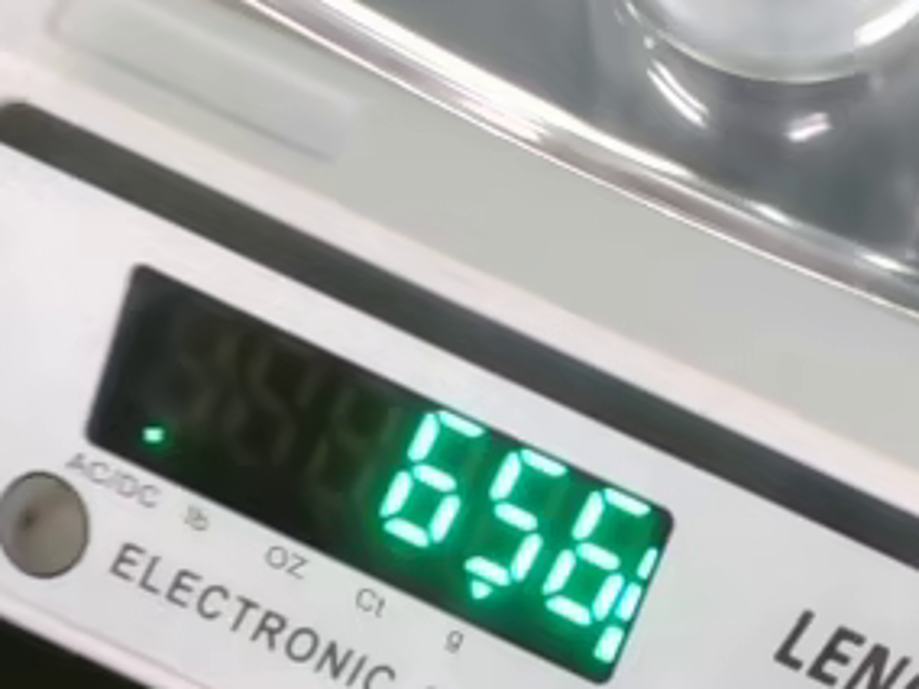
the balance depth:
0.244m
width across the green display:
0.025m
the green display estimated length:
0.076m
the green display z-depth:
0.255m
